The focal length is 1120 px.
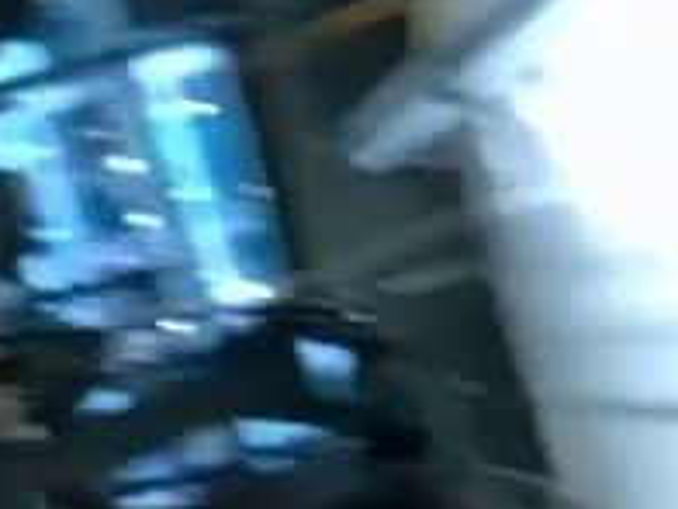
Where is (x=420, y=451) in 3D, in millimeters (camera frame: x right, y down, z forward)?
(36, 93, 537)

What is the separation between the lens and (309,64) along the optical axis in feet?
12.65

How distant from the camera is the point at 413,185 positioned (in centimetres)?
389.6

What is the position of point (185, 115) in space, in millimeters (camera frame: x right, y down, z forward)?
(-523, -457, 3741)

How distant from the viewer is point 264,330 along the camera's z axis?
0.81m

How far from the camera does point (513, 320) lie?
383.4cm

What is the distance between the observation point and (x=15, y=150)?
3596 millimetres

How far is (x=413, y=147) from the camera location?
153.82 inches

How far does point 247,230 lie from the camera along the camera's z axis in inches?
147.48

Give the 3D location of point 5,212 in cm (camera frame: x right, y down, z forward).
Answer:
(-109.3, -14.0, 356.2)

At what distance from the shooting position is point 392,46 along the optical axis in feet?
12.89

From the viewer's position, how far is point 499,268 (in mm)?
3908
